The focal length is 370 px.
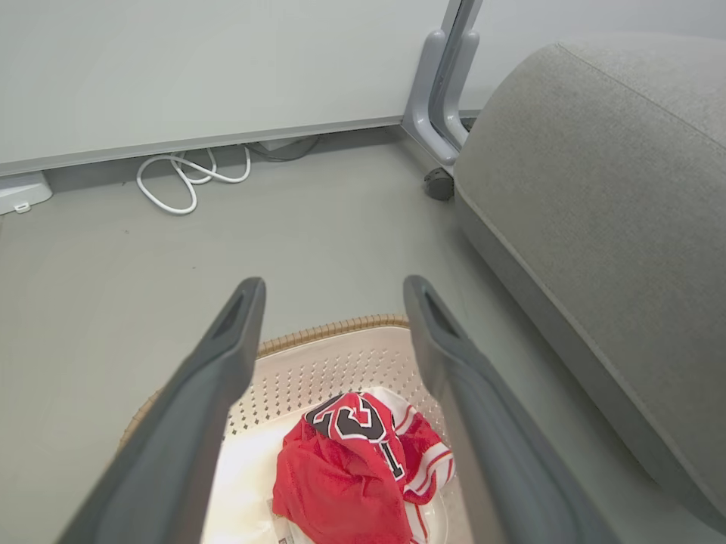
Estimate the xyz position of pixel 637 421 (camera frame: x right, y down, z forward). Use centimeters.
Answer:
(28.4, 15.6, 38.5)

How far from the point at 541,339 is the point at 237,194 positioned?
544mm

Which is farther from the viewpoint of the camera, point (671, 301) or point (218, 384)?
point (671, 301)

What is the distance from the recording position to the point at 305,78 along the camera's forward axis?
1.934 feet

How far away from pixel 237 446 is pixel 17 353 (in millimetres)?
293

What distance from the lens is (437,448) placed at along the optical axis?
0.365 metres

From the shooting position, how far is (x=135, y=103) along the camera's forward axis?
502 mm

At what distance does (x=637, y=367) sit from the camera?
36.9cm

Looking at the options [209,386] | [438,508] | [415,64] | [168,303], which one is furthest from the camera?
[415,64]

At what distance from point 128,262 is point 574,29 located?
948 mm

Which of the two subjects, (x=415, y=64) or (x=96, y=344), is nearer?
(x=96, y=344)

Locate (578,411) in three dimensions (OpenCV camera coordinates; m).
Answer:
(0.285, 0.184, 0.494)

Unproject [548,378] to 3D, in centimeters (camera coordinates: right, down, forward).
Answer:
(25.8, 14.8, 52.0)

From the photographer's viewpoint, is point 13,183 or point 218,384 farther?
point 13,183

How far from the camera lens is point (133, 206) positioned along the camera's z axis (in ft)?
1.883

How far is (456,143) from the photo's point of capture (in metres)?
0.750

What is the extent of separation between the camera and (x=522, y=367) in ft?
1.723

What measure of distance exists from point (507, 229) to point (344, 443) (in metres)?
0.338

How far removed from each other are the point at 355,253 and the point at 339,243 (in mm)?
33

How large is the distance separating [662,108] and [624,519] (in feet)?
1.447

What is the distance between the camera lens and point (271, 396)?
362 mm

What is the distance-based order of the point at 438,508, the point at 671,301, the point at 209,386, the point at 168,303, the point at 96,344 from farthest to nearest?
the point at 168,303, the point at 96,344, the point at 438,508, the point at 671,301, the point at 209,386

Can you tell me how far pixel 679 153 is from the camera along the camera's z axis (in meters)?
0.315
